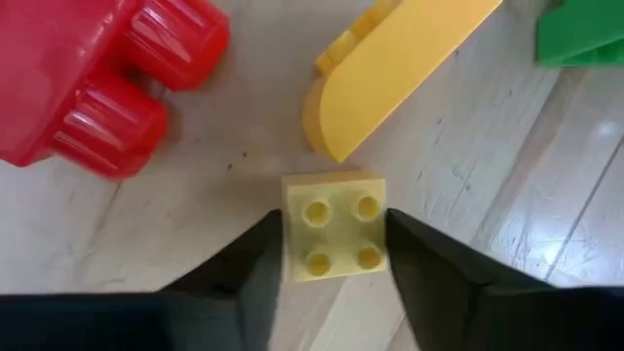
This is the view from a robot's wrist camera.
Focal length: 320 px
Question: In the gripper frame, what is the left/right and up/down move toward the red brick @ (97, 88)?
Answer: Centering the claw on the red brick @ (97, 88) means moving it 6.3 cm left and 4.8 cm up.

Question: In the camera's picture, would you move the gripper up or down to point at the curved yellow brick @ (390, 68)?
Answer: Pointing the TCP at the curved yellow brick @ (390, 68) means moving it in the image up.

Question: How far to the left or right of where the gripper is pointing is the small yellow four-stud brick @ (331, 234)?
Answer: The left/right gap between the gripper fingers and the small yellow four-stud brick @ (331, 234) measures 0.4 cm left.

